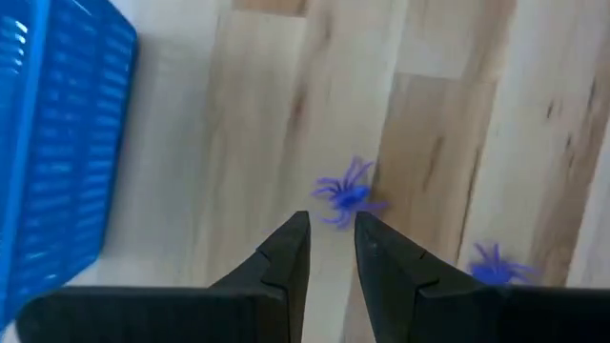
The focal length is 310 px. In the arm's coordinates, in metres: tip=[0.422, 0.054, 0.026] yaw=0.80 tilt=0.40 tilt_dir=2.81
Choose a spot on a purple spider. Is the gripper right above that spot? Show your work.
Purple spider: at (348, 193)
Spot straight below the gripper: (342, 216)
Gap right in the image: about 0.004 m
Gap up in the image: about 0.011 m
Image right, in the arm's axes = (cos(yaw), sin(yaw)) = (cos(0.80), sin(0.80)) = (0.697, 0.717)
Image up, in the arm's axes = (-sin(yaw), cos(yaw)) = (-0.717, 0.697)
Move = gap right * image right + gap up * image up = 0.004 * (0.697, 0.717) + 0.011 * (-0.717, 0.697) = (-0.005, 0.011) m
New position = tip + move = (0.422, 0.054) + (-0.005, 0.011) = (0.417, 0.065) m
Length of the move = sqrt((-0.005)^2 + 0.011^2) = 0.012 m
Lined up (within 0.02 m)? 0.012 < 0.02, so yes
